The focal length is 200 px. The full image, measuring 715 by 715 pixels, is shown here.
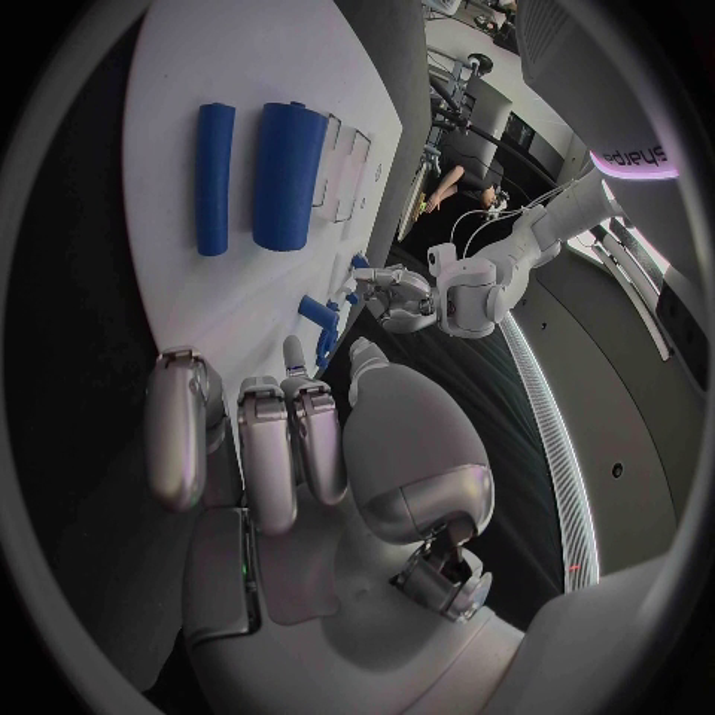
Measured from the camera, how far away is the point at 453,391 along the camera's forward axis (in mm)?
1040

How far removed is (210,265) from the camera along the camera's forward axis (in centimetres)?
8.4

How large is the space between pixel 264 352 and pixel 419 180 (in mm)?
1768

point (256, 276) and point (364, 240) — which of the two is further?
point (364, 240)

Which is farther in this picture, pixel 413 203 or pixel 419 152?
pixel 413 203

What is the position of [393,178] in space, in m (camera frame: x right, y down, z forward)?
(0.092, -0.319, 0.373)

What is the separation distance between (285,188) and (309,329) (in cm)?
17.9

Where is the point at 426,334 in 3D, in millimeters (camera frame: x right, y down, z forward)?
(513, -125, 1330)

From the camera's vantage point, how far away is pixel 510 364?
1.581 meters

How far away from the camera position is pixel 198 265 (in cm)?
7.7

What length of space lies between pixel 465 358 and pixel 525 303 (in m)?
1.440

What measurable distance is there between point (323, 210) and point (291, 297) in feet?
0.207

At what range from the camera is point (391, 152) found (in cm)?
25.2

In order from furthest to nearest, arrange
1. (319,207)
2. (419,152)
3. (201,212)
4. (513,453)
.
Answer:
(513,453) → (419,152) → (319,207) → (201,212)

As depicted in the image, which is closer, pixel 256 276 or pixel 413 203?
pixel 256 276

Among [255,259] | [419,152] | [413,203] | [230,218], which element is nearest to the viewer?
[230,218]

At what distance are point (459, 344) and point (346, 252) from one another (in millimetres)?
1427

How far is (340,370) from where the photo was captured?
0.819 meters

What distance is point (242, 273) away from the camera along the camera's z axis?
0.108 metres

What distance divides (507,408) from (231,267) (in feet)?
5.084

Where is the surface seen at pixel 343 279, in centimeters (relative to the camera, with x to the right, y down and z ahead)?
(-1.4, -9.4, 29.3)

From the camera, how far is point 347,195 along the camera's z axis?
0.162 metres

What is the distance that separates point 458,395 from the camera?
1030 mm
